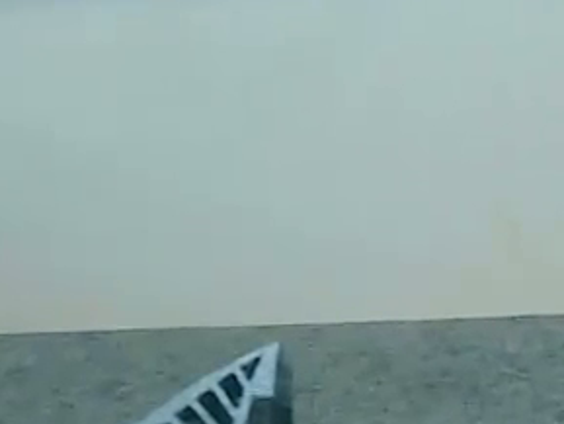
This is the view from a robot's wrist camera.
Is the surface at (330, 288) more distant from the camera than 30 cm? Yes or no?
yes
How far from the camera would you say the surface at (315, 196) is in cm?
50.2 cm
Camera-to-surface at (494, 81) range in cm?
45.5 cm
Judging from the image, how far is the surface at (410, 254) from the surface at (102, 184) in cm?
18.5 cm
How far from the camera would you say the surface at (102, 184) is in cm?
52.5 cm
How far from the camera would you say the surface at (525, 198) is in cm?
47.9 cm
Work out how far the surface at (190, 196) is from the camera's viewpoint. Measure in cm.
51.7 cm
